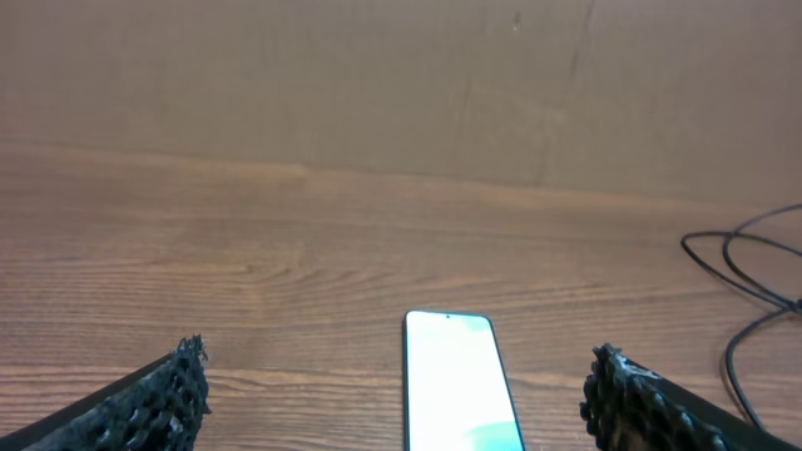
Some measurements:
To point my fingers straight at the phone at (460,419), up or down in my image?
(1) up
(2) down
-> 2
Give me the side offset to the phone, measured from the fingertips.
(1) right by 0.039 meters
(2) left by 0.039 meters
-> 1
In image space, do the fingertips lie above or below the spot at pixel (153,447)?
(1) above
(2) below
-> 1
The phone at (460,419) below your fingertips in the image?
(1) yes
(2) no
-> 1
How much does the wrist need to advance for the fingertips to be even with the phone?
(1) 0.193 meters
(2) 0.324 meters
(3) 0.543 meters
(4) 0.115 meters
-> 4
